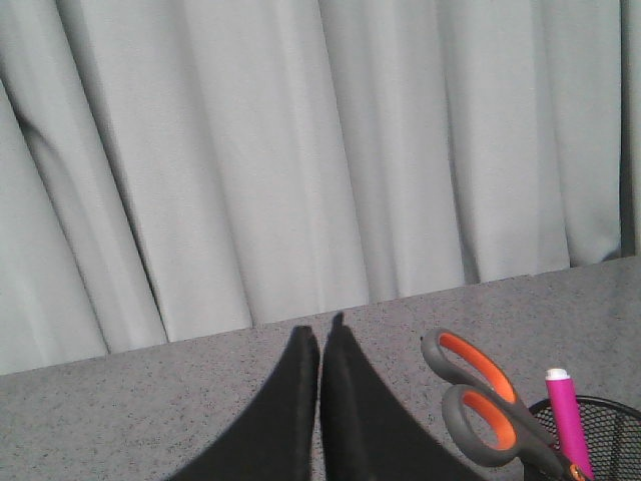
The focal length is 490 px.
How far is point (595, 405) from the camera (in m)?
0.315
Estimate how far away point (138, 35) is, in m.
0.504
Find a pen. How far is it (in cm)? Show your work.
Pixel: (565, 421)
Endpoints: (556, 427), (581, 421)
Apparent size = sqrt((581 - 556)**2 + (427 - 421)**2) = 26 px
Physical size ~ 1.5 cm
Distance = focal length * physical size / apparent size = 490 * 1.5 / 26 = 28.3 cm
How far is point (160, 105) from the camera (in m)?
0.528
